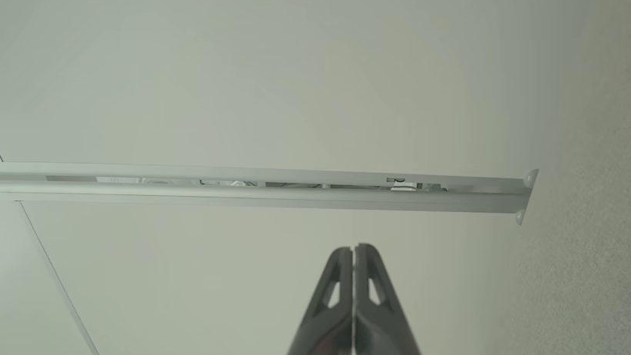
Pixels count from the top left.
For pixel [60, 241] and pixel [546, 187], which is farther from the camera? pixel [60, 241]
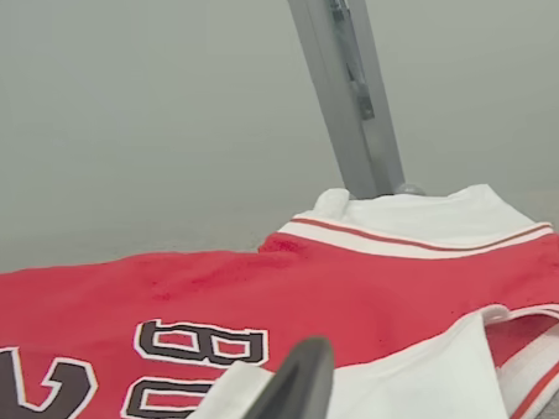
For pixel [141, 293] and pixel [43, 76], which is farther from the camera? pixel [43, 76]
